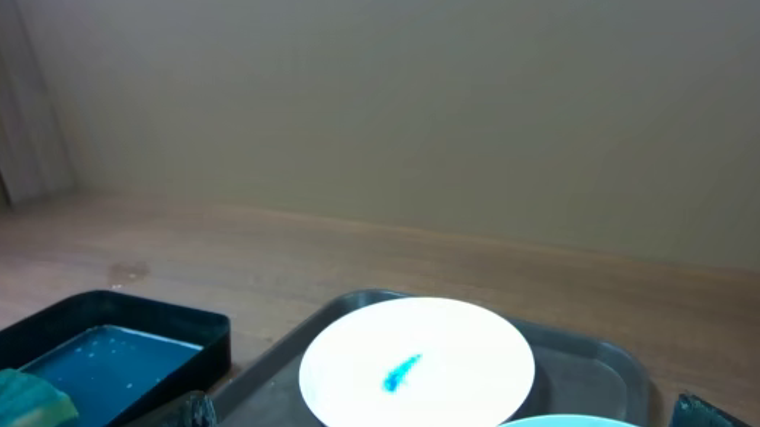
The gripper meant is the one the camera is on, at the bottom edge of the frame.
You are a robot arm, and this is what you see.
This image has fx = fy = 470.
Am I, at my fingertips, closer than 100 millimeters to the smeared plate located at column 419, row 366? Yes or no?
no
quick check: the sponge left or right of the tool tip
left
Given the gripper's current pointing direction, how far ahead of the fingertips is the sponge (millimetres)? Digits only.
176
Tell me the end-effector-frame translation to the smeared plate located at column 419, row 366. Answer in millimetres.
left by 21, down by 187, forward by 244
